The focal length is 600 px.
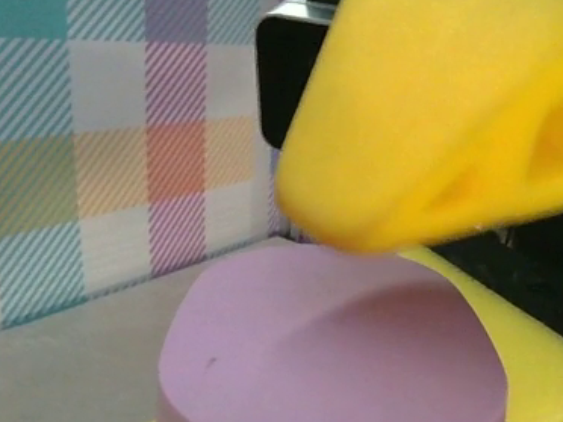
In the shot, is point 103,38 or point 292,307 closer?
point 292,307

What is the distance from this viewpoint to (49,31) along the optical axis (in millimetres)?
554

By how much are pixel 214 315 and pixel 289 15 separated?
10.7 centimetres

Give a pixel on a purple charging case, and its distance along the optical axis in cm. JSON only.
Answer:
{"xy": [332, 395], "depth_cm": 5.7}

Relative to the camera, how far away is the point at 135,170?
66.2 cm

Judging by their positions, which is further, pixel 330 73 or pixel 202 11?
pixel 202 11

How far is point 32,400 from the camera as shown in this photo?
45.6cm

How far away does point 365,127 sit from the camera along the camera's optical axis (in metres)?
0.063

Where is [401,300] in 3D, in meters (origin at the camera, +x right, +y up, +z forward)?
(0.015, -0.011, 0.072)

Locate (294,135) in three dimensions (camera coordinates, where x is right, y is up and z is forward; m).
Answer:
(0.002, 0.009, 0.069)

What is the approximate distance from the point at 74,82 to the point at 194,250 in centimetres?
26.1

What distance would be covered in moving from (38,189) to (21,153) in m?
0.038

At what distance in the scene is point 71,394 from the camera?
1.531 feet

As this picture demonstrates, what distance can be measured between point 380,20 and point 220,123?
2.278ft

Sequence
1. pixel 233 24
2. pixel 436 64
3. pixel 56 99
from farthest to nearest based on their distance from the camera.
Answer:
pixel 233 24
pixel 56 99
pixel 436 64

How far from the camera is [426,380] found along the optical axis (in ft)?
0.193

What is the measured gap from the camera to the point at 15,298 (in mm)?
582

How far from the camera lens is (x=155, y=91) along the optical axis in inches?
25.98
